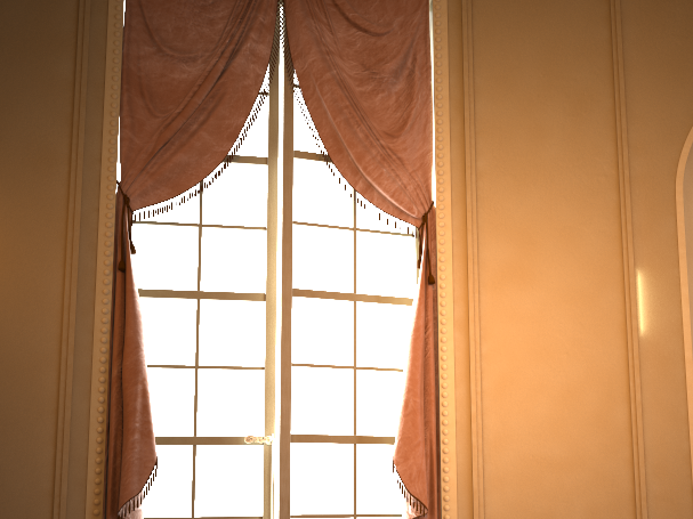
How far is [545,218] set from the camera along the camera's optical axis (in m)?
4.30

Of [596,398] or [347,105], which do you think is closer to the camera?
[596,398]

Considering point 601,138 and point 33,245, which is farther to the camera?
point 601,138

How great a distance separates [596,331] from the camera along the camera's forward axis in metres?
4.11

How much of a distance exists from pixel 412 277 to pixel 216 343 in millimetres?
906

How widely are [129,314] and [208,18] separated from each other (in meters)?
1.37

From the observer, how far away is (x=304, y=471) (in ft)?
13.7

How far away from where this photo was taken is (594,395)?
4.04m

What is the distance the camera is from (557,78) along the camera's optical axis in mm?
4461

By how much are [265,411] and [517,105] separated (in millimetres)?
1716

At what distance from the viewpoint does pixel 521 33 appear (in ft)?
15.0

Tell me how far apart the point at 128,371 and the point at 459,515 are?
141 centimetres

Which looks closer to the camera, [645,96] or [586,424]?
[586,424]

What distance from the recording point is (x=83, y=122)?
4244 millimetres

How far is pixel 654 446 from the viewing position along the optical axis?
3911 mm

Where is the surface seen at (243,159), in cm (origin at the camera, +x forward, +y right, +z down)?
(461, -44, -43)

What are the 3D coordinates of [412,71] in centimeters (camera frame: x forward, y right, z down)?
(457, 30, -83)

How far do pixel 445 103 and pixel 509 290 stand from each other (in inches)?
35.0

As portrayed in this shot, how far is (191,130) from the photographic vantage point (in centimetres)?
437

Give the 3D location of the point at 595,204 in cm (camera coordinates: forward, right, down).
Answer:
(426, 106, -24)

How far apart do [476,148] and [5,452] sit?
7.38 feet
